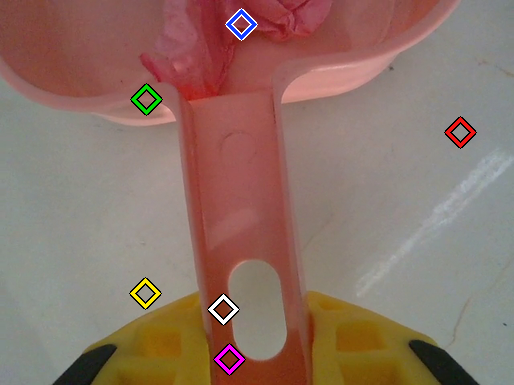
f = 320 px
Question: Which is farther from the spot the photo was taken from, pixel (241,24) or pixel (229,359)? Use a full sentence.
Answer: Given pixel (241,24) and pixel (229,359), the farther one from the lens is pixel (241,24).

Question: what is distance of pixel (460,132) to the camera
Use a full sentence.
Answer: From where the picture was taken, pixel (460,132) is about 114 mm away.

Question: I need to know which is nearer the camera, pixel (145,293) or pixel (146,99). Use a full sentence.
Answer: Of pixel (145,293) and pixel (146,99), the shallower in depth is pixel (146,99).

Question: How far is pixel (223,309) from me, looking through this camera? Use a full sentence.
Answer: The distance between the camera and pixel (223,309) comes out to 75 mm.

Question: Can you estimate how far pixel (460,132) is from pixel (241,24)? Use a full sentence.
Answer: Pixel (241,24) and pixel (460,132) sit about 86 mm from each other.

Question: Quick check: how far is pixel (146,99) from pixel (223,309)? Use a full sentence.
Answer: The straight-line distance between pixel (146,99) and pixel (223,309) is 53 mm.

